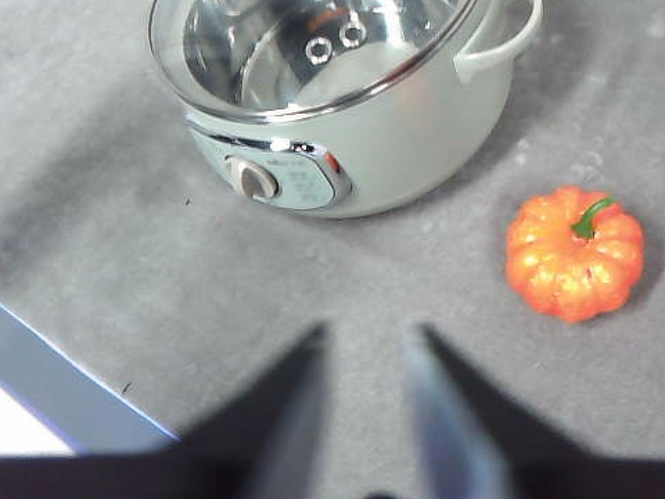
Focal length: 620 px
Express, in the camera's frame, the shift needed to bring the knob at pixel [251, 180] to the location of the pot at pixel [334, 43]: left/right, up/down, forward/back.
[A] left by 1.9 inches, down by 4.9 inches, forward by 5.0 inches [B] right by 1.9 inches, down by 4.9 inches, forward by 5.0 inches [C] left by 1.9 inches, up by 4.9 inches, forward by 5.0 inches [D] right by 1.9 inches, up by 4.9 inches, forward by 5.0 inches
D
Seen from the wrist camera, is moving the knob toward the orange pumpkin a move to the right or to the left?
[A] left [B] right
B
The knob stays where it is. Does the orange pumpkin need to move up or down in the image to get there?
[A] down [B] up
B
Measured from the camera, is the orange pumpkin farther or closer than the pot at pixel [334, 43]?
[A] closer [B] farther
A
